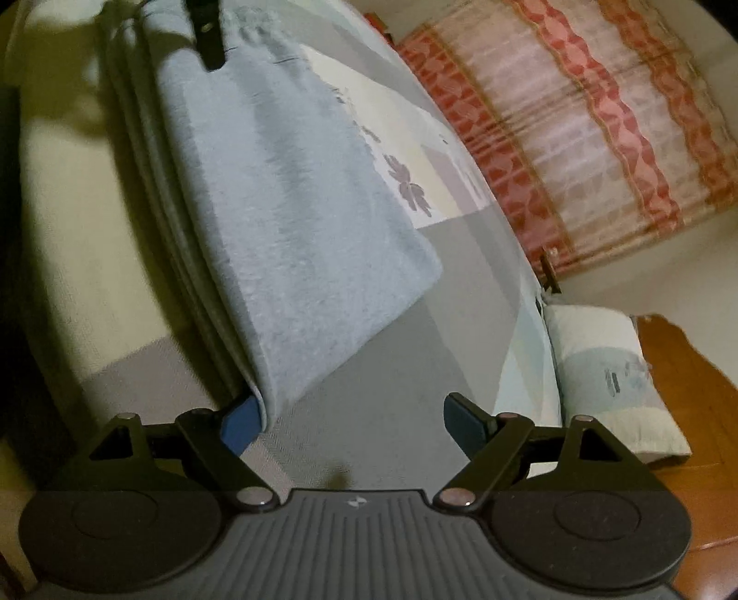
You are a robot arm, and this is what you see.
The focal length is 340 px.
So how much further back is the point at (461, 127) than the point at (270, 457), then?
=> Depth difference is 1977 mm.
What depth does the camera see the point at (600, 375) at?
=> About 742 mm.
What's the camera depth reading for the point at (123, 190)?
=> Close to 140 mm.
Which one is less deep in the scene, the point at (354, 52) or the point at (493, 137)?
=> The point at (354, 52) is the nearer one.
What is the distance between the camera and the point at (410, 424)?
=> Its depth is about 247 mm.
